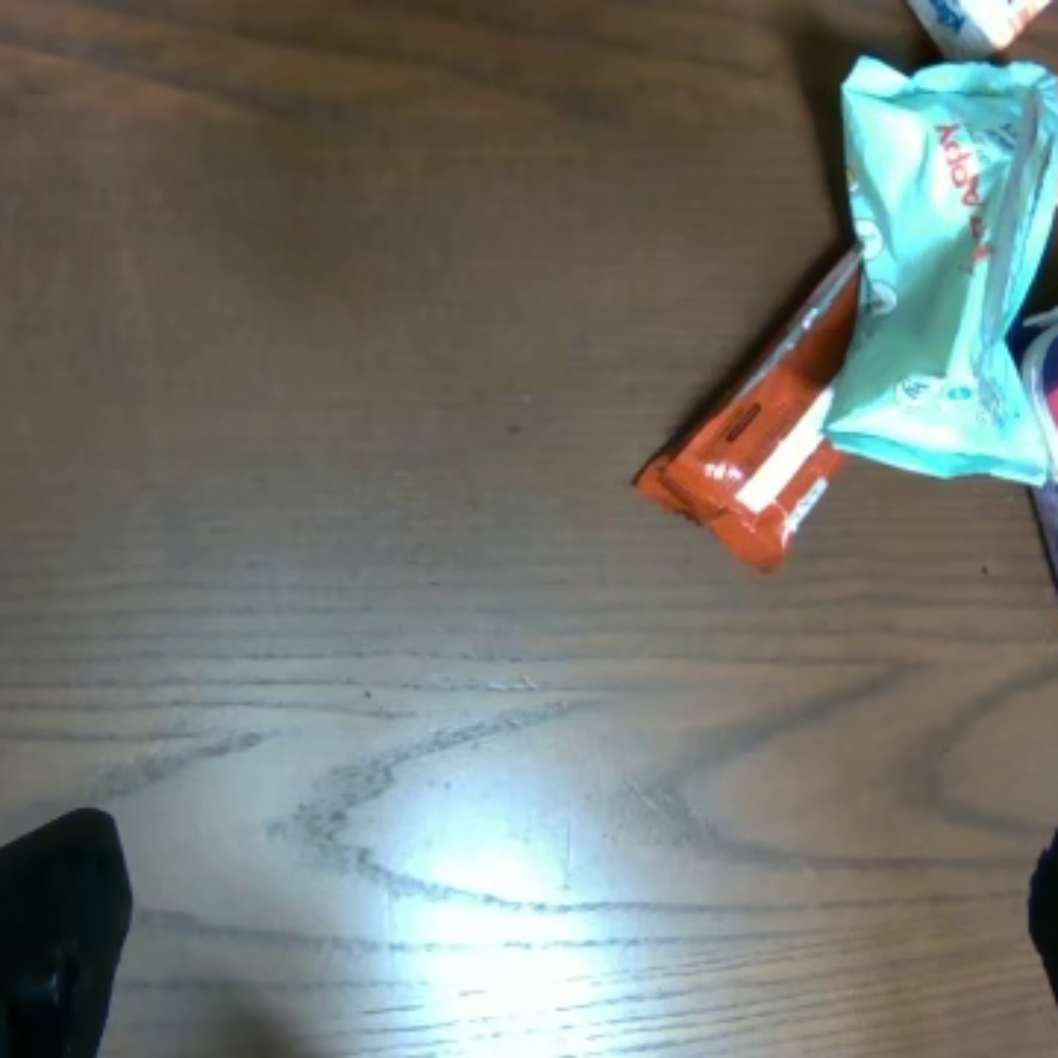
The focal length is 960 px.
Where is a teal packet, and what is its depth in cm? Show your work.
Location: (956, 127)
Opposite edges: (936, 473), (955, 65)
Span in the image = sqrt((955 - 936)^2 + (473 - 65)^2) = 408 px
True span: about 11.9 cm
Distance from the camera = focal length * true span / span in the image = 960 * 11.9 / 408 = 28.0 cm
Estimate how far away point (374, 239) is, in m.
0.281
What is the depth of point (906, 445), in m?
0.268
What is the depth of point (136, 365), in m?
0.273
